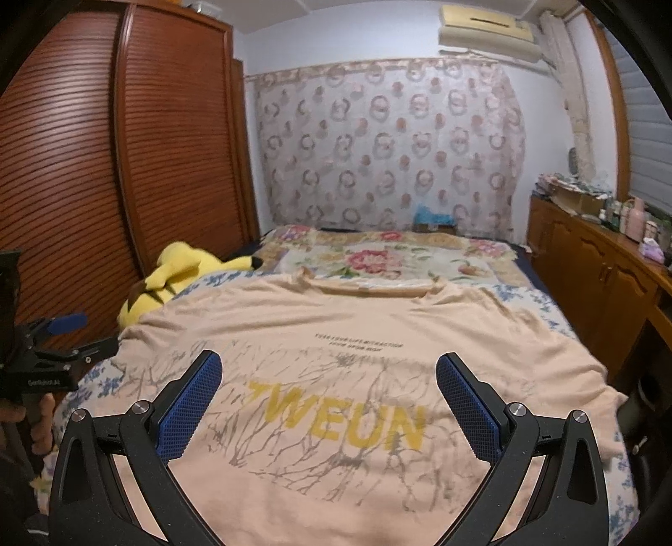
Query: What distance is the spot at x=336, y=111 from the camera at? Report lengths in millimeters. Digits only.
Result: 1804
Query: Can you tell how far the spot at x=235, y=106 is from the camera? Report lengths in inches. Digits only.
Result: 45.1
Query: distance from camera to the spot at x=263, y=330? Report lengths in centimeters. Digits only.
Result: 33.2
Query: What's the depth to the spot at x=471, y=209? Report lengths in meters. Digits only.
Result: 1.804
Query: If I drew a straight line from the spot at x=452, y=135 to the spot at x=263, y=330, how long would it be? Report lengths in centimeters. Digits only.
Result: 204.6
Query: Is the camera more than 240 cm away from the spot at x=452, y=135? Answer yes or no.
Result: no
